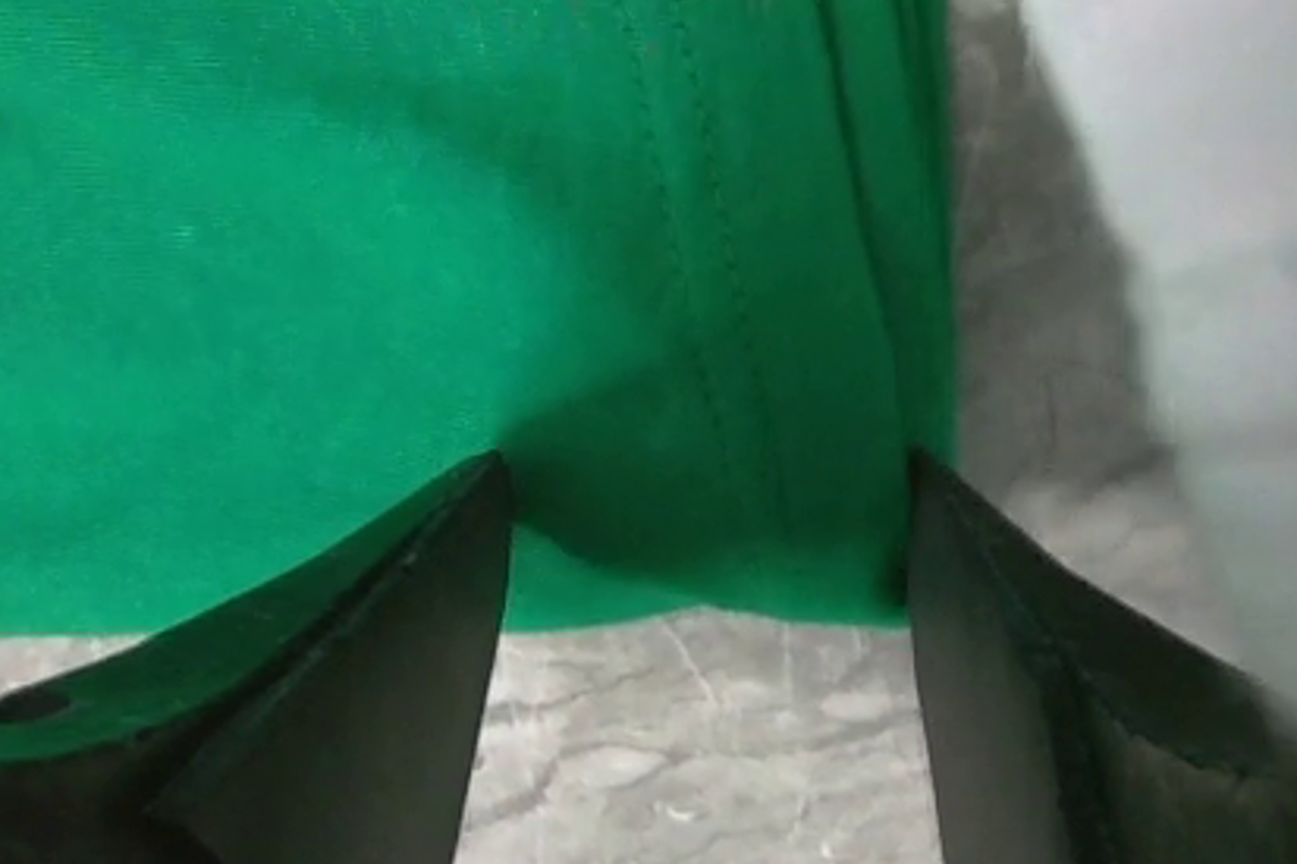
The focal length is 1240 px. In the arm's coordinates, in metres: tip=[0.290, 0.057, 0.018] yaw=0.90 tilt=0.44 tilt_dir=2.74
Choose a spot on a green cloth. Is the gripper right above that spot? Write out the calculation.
Green cloth: pixel (328, 42)
Spot straight below the gripper: (708, 476)
Error right in the image ≈ -0.041 m
Error up in the image ≈ 0.052 m
Image right, in the arm's axes = (cos(yaw), sin(yaw)) = (cos(0.90), sin(0.90)) = (0.622, 0.783)
Image up, in the arm's axes = (-sin(yaw), cos(yaw)) = (-0.783, 0.622)
Move = error right × image right + error up × image up = -0.041 × (0.622, 0.783) + 0.052 × (-0.783, 0.622) = (-0.066, 0.000) m
New position = tip + move = (0.290, 0.057) + (-0.066, 0.000) = (0.224, 0.057) m
Length of the move = √((-0.066)² + 0.000²) = 0.066 m
Lined up (within 0.02 m)? 0.066 ≥ 0.02, so no
